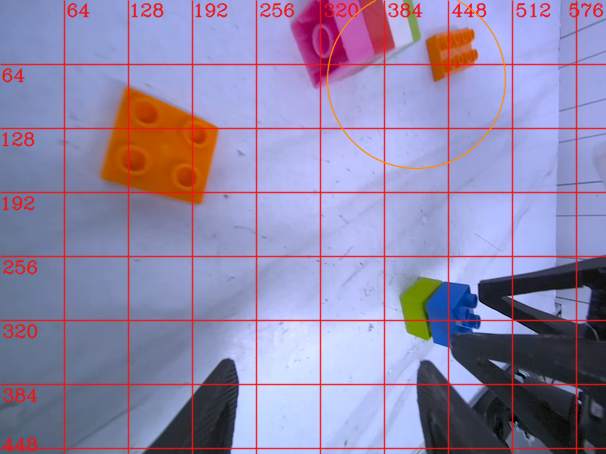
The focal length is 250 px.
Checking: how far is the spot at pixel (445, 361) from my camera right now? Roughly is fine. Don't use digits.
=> Nine inches.
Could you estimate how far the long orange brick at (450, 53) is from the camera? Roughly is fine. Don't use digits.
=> Eight inches.
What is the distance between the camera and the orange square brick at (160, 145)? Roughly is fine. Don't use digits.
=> Four inches.
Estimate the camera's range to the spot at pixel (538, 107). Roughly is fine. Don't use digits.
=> Fifteen inches.
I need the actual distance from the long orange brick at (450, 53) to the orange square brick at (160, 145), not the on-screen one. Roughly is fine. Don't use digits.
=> Nine inches.
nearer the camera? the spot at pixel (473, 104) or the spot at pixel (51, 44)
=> The spot at pixel (51, 44).
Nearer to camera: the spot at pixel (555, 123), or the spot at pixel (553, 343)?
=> The spot at pixel (553, 343).
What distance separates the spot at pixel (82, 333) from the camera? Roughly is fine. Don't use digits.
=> Four inches.
